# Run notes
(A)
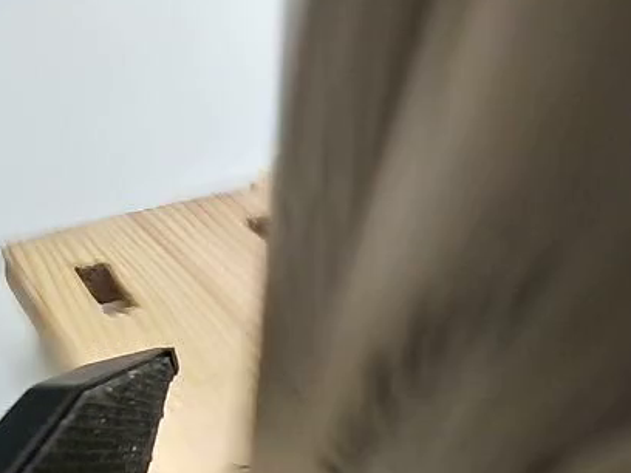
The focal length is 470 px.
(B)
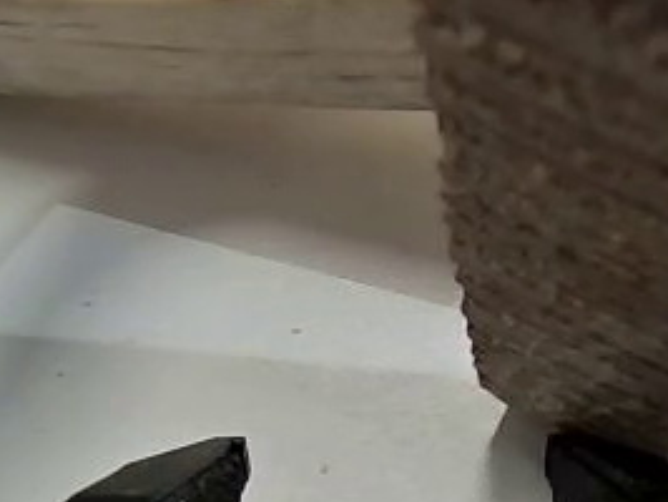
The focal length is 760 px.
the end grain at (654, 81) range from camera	2.2in.
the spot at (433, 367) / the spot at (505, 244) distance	1.7in.
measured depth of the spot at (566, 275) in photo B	2.8in.
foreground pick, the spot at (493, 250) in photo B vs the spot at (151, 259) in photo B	The spot at (493, 250) in photo B.
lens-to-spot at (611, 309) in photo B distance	2.8in.
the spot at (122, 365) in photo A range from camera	3.2in.
